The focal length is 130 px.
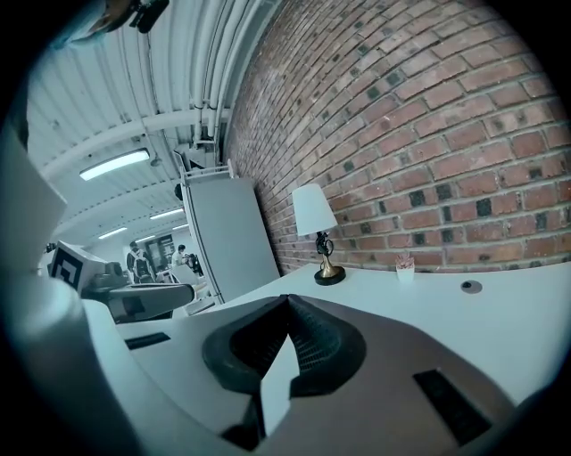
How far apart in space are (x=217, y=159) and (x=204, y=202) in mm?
1731

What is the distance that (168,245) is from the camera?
261.1 centimetres

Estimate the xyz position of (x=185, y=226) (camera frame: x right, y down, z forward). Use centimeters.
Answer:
(-255.7, -2.3, 290.6)

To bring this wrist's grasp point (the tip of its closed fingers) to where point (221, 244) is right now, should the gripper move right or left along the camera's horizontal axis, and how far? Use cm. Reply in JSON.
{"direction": "left", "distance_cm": 46.5}

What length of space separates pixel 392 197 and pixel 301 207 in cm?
30.2

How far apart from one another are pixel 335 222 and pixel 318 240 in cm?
9.2

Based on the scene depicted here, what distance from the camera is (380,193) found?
0.375 m

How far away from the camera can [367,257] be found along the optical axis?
1.550ft

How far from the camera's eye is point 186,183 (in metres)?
1.277

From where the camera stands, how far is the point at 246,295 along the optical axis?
1.951ft

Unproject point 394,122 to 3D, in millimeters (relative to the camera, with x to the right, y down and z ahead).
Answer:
(306, -301, 263)

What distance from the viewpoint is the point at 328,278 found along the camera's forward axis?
0.483 meters

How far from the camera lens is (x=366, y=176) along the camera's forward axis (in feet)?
1.310

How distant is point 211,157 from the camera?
206.7 cm

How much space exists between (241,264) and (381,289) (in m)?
0.886

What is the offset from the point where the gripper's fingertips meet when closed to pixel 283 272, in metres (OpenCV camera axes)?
(-0.030, 0.366, 1.096)

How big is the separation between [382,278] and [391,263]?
6.3 cm

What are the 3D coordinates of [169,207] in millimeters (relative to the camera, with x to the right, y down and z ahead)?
(-3057, -513, 2844)

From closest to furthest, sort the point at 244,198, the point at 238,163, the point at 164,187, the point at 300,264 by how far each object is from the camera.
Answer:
the point at 300,264, the point at 244,198, the point at 238,163, the point at 164,187

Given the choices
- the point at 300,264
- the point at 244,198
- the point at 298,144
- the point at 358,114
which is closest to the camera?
the point at 358,114

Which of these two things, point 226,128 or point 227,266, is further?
point 226,128

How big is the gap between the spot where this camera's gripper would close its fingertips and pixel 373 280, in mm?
428

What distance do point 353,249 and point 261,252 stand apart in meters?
0.723

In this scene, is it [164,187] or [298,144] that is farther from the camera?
[164,187]

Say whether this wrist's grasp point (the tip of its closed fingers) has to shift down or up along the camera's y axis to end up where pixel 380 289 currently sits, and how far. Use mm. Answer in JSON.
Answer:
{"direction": "down", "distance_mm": 132}

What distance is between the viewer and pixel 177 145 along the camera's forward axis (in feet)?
5.706

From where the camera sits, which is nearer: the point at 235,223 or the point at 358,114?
the point at 358,114
